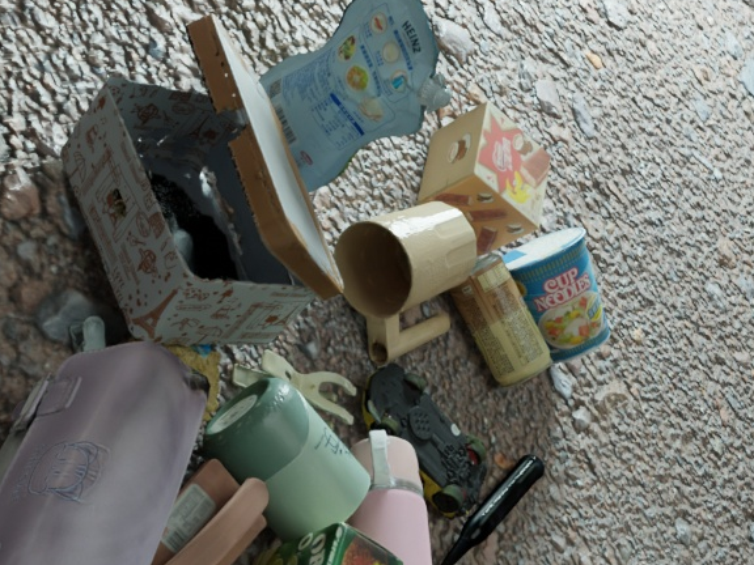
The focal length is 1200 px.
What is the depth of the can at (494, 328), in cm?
112.2
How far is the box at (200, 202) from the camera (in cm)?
83.3
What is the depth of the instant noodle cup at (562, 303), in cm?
117.6
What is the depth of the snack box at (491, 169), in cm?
114.4
